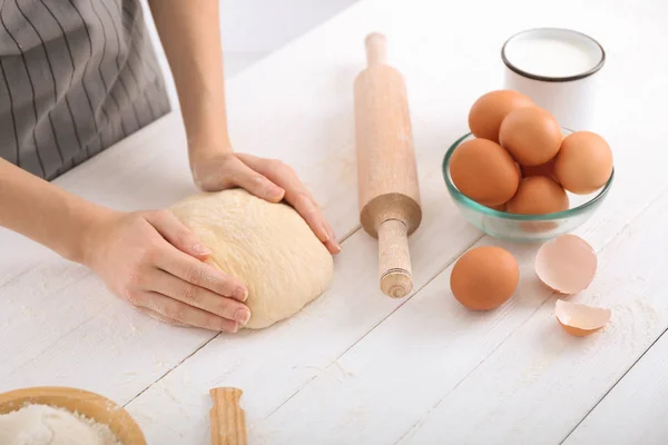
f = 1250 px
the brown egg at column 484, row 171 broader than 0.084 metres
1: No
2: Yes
1
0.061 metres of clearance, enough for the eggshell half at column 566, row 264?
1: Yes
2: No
1
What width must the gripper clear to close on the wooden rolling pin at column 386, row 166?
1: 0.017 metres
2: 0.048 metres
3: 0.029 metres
2
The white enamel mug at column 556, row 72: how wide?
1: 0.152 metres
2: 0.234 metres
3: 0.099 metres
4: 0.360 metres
3
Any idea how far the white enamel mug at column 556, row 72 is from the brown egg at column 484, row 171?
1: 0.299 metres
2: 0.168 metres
2
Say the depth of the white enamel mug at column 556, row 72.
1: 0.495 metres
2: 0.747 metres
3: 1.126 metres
3
